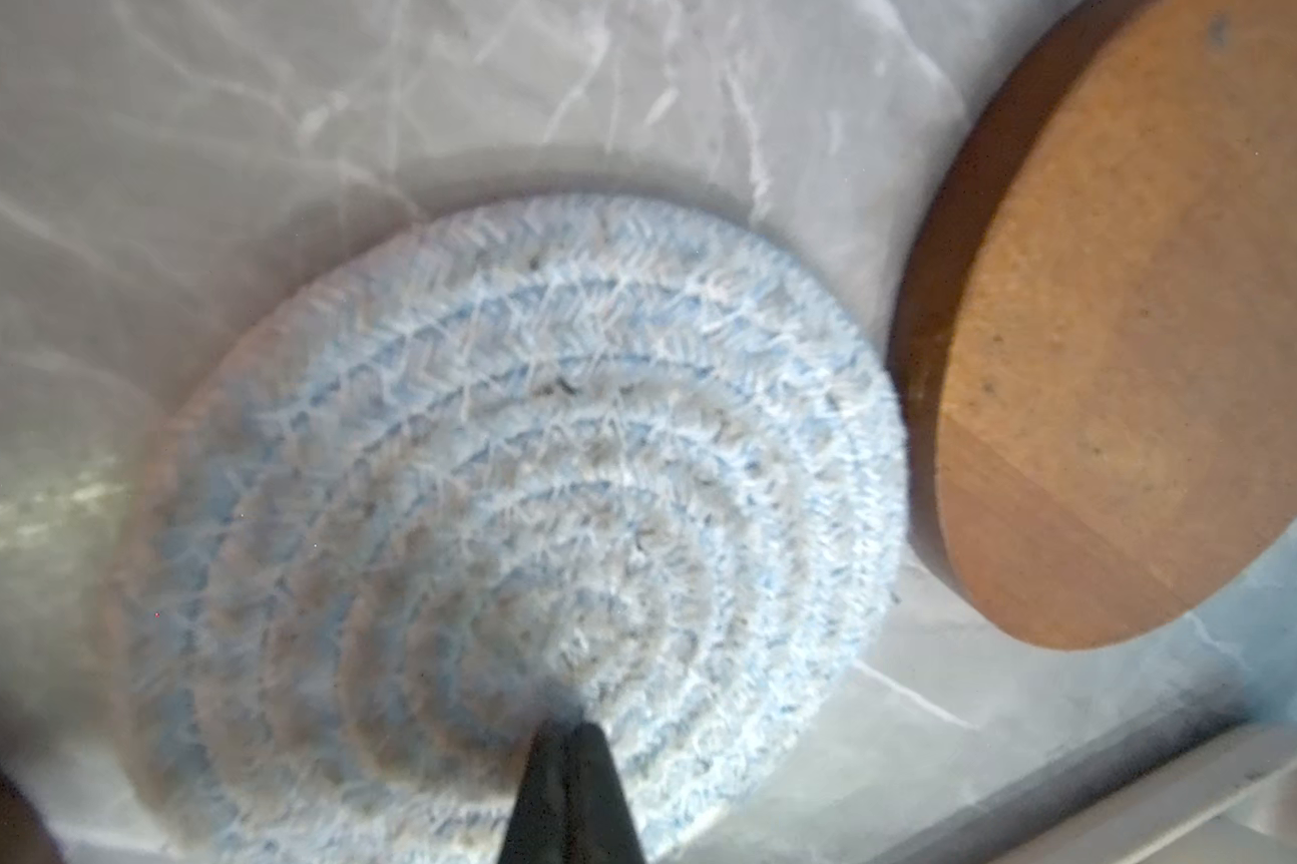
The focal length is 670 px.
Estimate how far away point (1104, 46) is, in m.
0.082
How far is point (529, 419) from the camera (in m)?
0.079
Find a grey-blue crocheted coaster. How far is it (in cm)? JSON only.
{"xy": [530, 480], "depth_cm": 8.2}
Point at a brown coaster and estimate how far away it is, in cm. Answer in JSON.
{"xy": [1179, 255], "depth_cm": 9.6}
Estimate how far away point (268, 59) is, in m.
0.065
